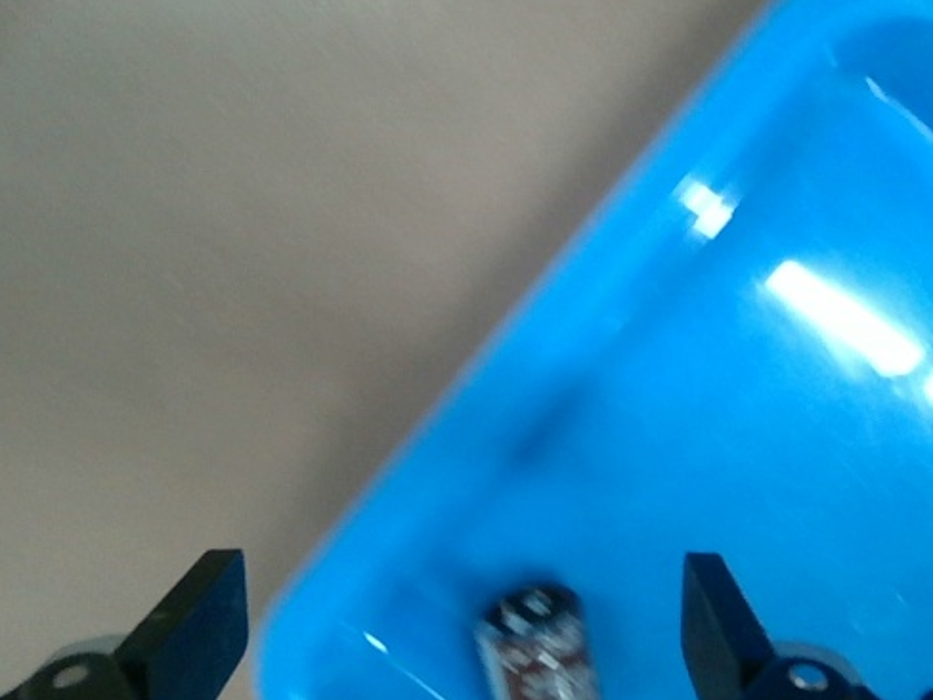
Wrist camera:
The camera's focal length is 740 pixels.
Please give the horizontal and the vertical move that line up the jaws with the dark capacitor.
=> Right by 0.019 metres; down by 0.036 metres.
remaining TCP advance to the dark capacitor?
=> 0.029 metres.
